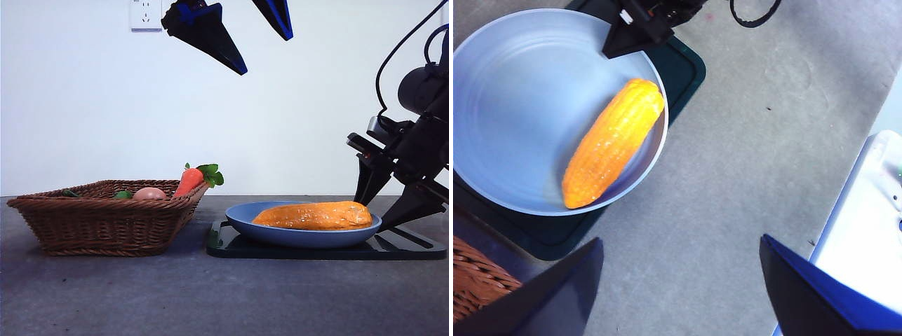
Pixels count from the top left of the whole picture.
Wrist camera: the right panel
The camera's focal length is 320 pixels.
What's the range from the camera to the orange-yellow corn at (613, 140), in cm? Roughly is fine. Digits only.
28
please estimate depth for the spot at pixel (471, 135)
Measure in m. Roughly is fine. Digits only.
0.29
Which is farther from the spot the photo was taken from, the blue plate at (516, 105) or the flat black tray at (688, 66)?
flat black tray
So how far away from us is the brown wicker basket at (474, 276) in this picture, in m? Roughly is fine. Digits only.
0.24
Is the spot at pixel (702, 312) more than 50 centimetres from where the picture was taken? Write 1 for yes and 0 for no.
0
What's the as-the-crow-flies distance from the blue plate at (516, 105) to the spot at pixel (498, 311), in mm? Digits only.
287
